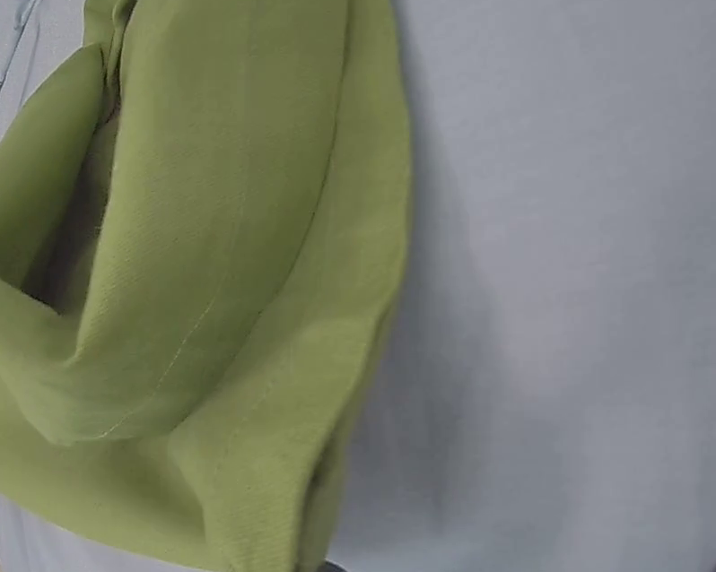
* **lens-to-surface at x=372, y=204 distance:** 8.8 centimetres
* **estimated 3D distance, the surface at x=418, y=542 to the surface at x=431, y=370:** 3.2 centimetres
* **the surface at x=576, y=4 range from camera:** 7.3 centimetres
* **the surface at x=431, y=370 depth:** 8.3 centimetres
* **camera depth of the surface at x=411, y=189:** 8.8 centimetres
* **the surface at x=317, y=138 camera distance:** 9.4 centimetres
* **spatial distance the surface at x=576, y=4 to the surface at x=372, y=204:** 5.2 centimetres
